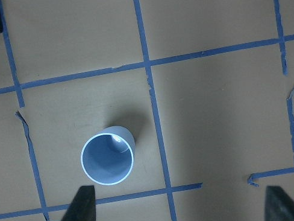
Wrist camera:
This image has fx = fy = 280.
The forward distance from the fingertips along the gripper's pointing direction to the cup at <107, 157> is 12.7 in.
To reach the cup at <107, 157>, the hand has to go left.
